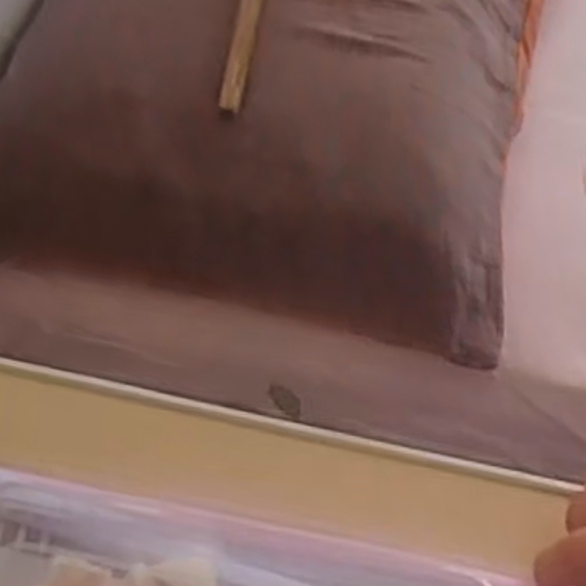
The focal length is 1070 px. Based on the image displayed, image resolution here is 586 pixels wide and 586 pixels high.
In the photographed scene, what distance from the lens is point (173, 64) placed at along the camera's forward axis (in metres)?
0.72

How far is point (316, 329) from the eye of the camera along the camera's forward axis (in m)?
0.77

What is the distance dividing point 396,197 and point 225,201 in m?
0.11

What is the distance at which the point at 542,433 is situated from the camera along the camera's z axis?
76.3 cm

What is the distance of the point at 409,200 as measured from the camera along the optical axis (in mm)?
699

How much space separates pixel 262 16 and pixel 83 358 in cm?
27.6

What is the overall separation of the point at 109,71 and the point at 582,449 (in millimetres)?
418

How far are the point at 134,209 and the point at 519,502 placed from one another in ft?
1.11

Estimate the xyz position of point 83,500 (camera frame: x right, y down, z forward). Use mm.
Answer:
(-83, 83, 457)

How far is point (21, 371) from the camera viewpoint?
504 mm

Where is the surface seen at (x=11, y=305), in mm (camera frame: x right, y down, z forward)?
(-198, 7, 795)

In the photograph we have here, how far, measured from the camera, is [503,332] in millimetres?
731

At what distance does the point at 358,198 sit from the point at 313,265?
0.05m

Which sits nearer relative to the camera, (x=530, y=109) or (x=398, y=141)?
(x=398, y=141)

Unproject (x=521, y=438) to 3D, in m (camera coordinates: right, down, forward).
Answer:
(0.164, 0.104, 0.766)

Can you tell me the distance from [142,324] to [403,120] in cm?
24.2

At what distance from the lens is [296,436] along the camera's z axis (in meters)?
0.49

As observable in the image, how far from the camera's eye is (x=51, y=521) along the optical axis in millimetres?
447

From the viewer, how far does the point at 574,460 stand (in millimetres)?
758
